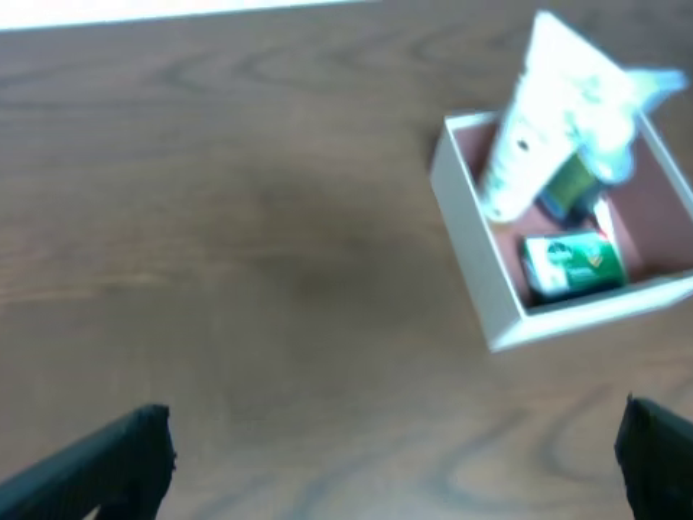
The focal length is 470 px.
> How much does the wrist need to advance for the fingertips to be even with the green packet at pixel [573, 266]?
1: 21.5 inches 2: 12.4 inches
2
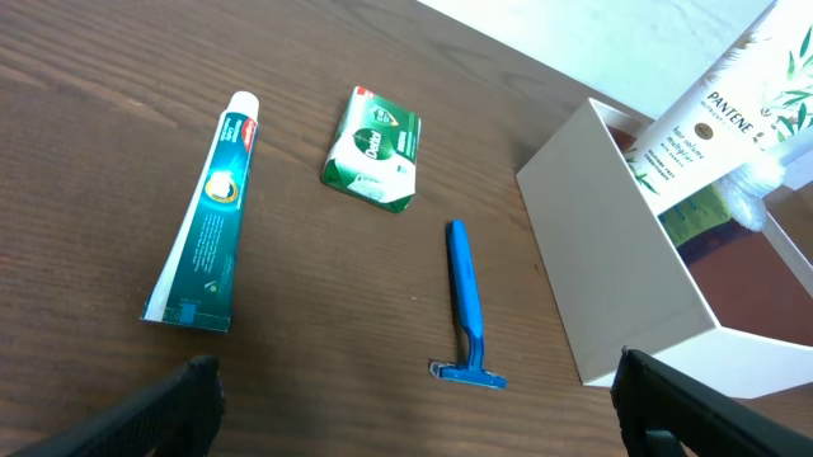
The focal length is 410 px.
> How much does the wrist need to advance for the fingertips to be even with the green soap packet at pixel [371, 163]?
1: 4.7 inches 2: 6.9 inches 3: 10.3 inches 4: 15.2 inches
2
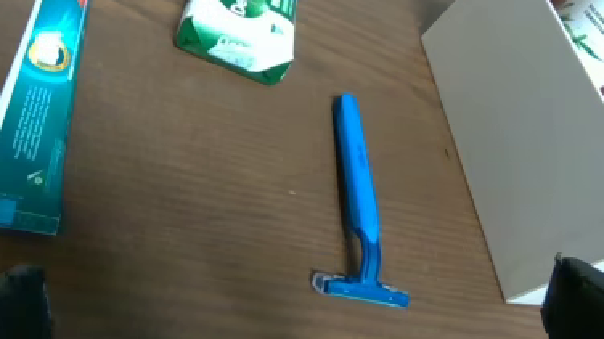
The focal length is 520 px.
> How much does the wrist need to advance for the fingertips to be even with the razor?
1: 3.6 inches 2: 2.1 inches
1
